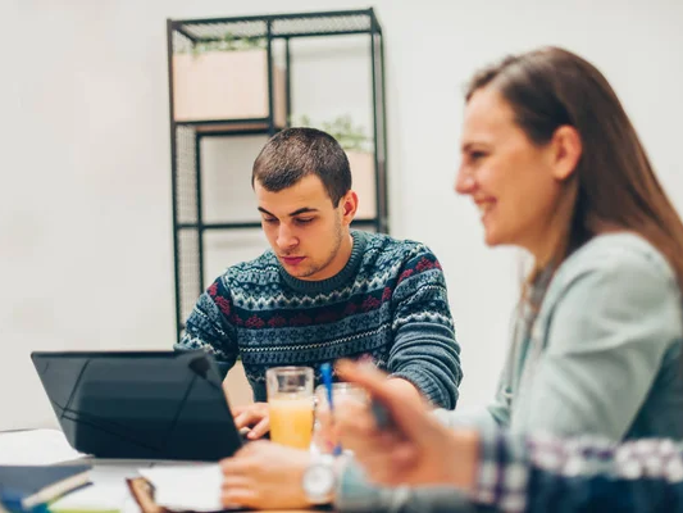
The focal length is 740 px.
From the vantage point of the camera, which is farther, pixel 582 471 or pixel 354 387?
pixel 354 387

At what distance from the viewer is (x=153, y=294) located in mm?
3220

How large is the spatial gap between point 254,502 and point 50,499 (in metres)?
0.28

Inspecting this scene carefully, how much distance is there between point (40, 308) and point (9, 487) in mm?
2275

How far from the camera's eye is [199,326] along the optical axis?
1770mm

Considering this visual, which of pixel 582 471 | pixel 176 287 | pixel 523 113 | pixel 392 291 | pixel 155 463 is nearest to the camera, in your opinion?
pixel 582 471

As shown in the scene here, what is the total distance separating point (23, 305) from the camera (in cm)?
303

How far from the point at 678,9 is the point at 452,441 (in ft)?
9.18

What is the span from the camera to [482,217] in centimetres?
104

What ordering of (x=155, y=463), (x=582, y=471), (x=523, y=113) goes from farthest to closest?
(x=155, y=463)
(x=523, y=113)
(x=582, y=471)

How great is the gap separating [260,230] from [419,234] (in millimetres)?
668

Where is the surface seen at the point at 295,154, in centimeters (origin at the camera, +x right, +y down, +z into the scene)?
(-10, -23, 168)

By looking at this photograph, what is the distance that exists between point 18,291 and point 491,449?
272 centimetres

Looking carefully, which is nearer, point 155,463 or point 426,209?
point 155,463

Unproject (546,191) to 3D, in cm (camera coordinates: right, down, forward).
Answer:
(27, -8, 96)

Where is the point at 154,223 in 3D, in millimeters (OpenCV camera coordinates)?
(-813, -142, 3216)

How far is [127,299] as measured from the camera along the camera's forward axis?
3.22 meters

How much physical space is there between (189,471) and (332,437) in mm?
217

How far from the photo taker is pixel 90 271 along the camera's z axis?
3.19m

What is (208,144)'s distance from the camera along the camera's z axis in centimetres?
313

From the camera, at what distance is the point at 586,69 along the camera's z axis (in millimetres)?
959

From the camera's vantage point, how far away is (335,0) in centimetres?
309
